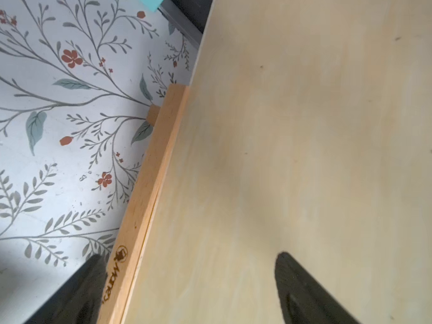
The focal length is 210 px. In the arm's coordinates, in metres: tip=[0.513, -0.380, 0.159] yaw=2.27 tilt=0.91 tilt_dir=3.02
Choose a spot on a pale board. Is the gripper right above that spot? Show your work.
Pale board: pixel (345, 134)
Going straight down, the gripper lands at: (87, 214)
Gap right in the picture ≈ 0.103 m
Gap up in the picture ≈ 0.059 m
Picture right, in the arm's axes = (cos(yaw), sin(yaw)) = (cos(2.27), sin(2.27)) = (-0.644, 0.765)
Picture up, in the arm's axes = (-sin(yaw), cos(yaw)) = (-0.765, -0.644)
Move = gap right · picture right + gap up · picture up = 0.103 · (-0.644, 0.765) + 0.059 · (-0.765, -0.644) = (-0.111, 0.041) m
New position = tip + move = (0.513, -0.380) + (-0.111, 0.041) = (0.402, -0.339) m
Length of the move = √((-0.111)² + 0.041²) = 0.118 m
Lined up (within 0.02 m)? 0.118 ≥ 0.02, so no
